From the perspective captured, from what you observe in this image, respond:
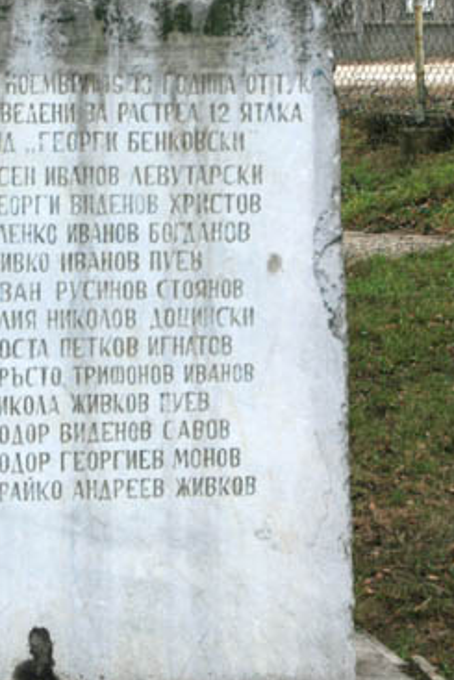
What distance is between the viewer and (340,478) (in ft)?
14.9

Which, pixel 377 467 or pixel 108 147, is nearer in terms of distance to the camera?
pixel 108 147

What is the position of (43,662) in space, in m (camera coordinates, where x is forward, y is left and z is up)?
(4.47, 0.46, -0.80)

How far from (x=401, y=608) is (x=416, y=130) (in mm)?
10049

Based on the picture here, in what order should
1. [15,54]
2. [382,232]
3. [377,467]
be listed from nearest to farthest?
[15,54], [377,467], [382,232]

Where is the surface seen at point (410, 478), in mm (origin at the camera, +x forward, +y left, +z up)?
(7398, -753, -570)

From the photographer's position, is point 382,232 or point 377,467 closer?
point 377,467

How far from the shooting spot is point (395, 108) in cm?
1629

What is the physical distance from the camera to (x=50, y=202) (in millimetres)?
4363

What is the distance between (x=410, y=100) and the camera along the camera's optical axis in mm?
16231

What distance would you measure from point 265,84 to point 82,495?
1.12m

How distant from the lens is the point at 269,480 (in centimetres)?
453

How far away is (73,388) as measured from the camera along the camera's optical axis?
443 cm

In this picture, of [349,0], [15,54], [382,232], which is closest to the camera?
[15,54]

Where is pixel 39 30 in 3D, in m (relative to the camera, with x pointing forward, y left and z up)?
(4.31, 0.46, 0.75)

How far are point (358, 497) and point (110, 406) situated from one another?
290 cm

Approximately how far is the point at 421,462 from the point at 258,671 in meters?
3.13

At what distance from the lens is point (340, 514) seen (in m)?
4.57

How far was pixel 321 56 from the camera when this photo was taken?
4.47 m

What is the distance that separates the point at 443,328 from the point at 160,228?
5648 mm

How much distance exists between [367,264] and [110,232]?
760 cm

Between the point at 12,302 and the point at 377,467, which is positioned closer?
the point at 12,302

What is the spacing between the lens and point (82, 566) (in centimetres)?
446
